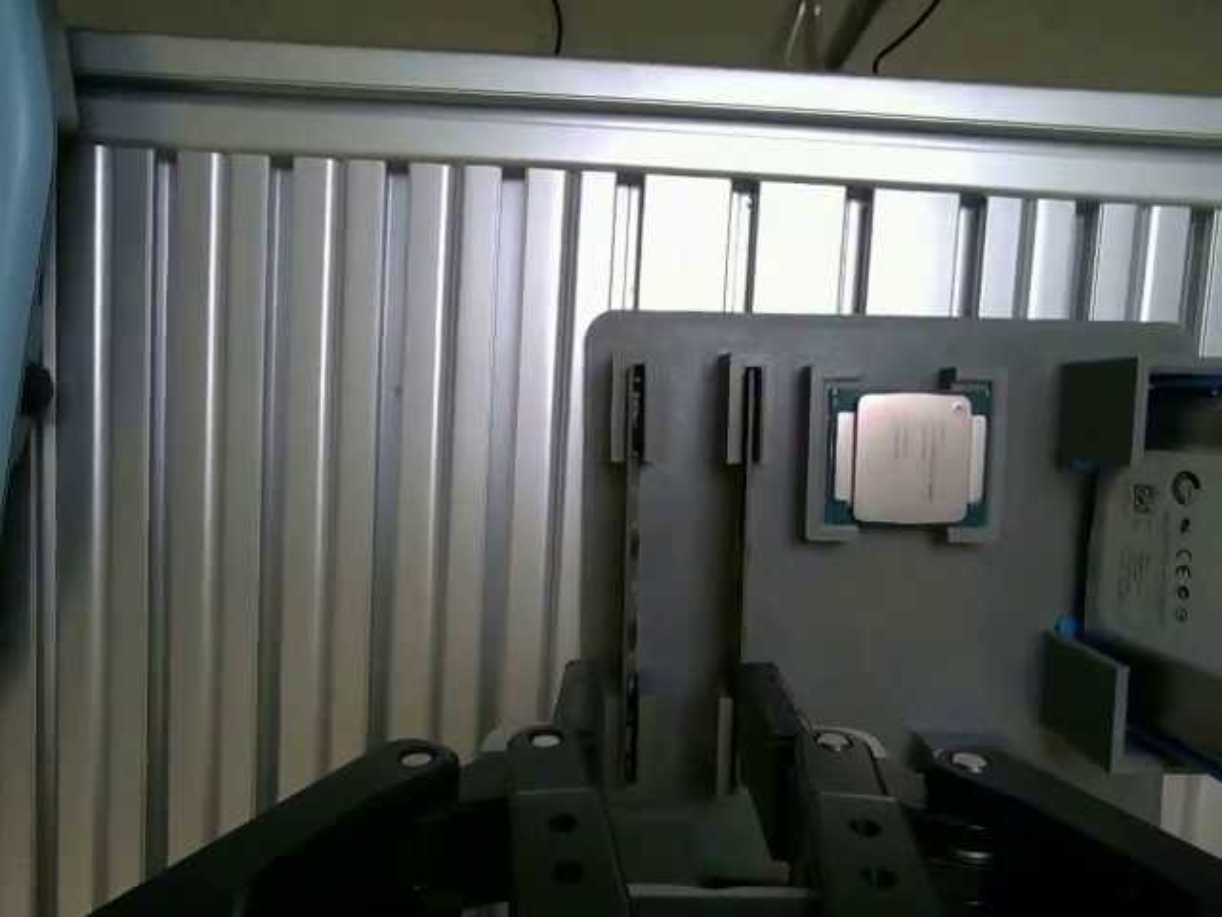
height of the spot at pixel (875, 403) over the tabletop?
around 2.2 cm
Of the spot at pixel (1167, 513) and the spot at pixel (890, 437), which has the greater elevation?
the spot at pixel (1167, 513)
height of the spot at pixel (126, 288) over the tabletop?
around 0.0 cm
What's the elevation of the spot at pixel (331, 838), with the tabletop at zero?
around 18.2 cm
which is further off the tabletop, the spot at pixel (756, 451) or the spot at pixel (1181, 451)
the spot at pixel (1181, 451)
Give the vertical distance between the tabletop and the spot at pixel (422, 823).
around 17.3 cm
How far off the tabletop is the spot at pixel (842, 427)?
around 2.1 cm
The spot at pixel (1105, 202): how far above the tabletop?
around 0.0 cm
